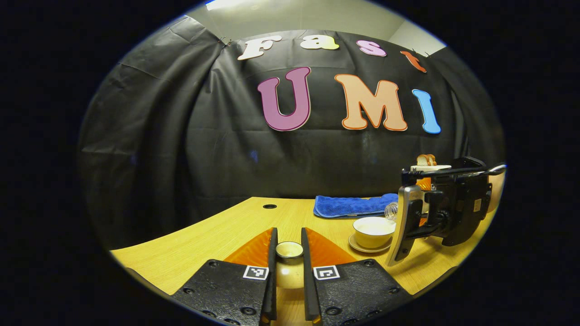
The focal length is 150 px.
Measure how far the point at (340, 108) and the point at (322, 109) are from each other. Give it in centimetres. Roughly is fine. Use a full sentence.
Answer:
The vector from the point at (340, 108) to the point at (322, 109) has a length of 8 centimetres.
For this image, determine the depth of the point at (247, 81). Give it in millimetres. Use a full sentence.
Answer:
The camera sees the point at (247, 81) at a depth of 631 millimetres.
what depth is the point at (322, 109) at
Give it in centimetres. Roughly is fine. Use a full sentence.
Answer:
The camera is separated from the point at (322, 109) by 57 centimetres.
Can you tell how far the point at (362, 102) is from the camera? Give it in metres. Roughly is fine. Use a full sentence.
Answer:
The z-distance from the camera to the point at (362, 102) is 0.52 metres.
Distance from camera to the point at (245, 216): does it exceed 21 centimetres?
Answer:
Yes.
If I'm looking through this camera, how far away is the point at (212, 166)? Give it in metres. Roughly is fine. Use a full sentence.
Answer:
Seen from the camera, the point at (212, 166) lies at a depth of 0.60 metres.
